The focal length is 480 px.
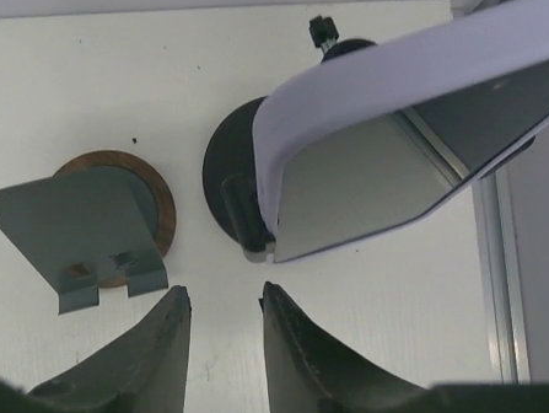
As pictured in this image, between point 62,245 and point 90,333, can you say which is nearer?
point 62,245

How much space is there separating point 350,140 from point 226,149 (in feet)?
0.76

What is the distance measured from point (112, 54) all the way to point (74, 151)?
0.07 metres

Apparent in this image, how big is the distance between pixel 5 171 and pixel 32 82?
65 mm

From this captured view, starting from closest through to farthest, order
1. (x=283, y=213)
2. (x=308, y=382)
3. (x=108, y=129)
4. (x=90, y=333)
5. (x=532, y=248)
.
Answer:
(x=308, y=382) < (x=283, y=213) < (x=90, y=333) < (x=108, y=129) < (x=532, y=248)

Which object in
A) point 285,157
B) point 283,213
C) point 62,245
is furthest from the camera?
point 62,245

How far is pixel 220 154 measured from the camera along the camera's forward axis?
32.5cm

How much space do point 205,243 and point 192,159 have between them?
0.06 meters

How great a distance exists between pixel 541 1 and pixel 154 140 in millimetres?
273

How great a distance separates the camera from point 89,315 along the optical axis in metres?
0.31

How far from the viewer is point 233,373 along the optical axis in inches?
12.37

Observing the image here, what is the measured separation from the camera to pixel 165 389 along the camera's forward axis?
0.281 feet

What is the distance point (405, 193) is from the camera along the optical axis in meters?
0.17

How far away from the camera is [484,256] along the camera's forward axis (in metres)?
0.37

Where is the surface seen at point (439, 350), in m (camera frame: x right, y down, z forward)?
(0.113, 0.100, 0.334)

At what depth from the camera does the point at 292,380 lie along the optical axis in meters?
0.08

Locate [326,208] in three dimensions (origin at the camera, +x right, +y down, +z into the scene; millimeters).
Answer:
(16, 1, 149)

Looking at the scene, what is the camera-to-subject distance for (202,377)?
1.021ft

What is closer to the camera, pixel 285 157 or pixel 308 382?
pixel 308 382

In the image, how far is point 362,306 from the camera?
1.089ft

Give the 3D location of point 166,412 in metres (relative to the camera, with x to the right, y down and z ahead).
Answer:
(-0.021, 0.039, 0.087)

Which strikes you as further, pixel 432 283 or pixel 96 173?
pixel 432 283

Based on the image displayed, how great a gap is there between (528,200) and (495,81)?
32.3 centimetres
